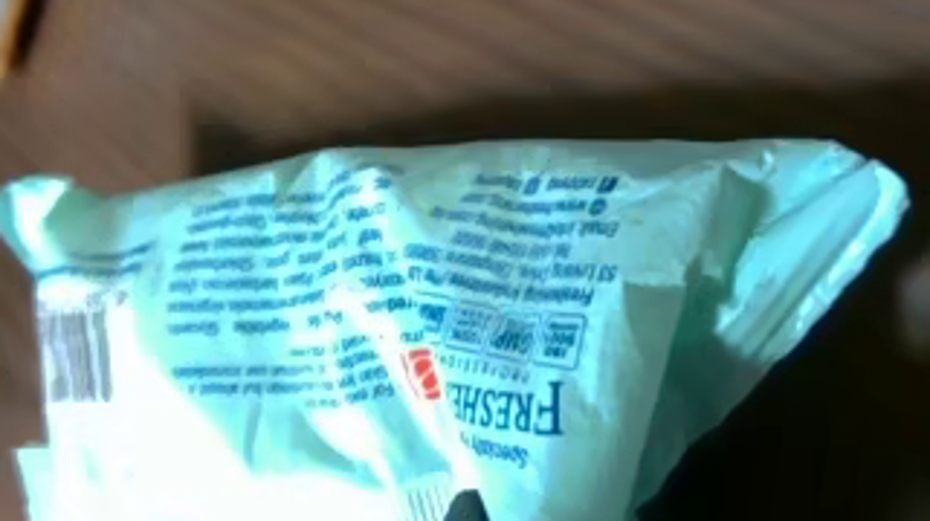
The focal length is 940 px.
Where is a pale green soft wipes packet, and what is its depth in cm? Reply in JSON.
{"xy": [366, 331], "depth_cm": 10.0}
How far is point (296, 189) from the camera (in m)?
0.113
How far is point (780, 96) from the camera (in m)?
0.093
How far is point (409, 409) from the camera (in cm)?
9.7
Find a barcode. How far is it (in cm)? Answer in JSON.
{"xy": [76, 360], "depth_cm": 12.5}
